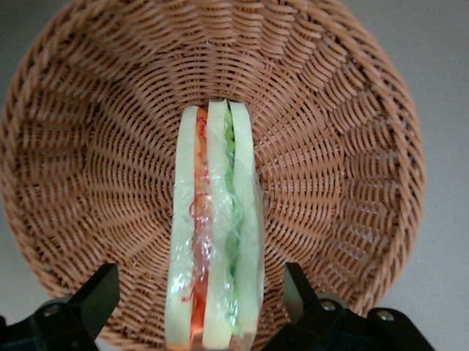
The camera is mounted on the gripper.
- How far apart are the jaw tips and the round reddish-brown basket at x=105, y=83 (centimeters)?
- 16.5 cm
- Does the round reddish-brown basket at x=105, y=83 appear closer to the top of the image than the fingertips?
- yes
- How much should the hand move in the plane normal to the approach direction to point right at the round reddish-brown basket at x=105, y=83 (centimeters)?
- 8.9 cm left, 11.6 cm up
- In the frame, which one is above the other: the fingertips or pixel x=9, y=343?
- the fingertips
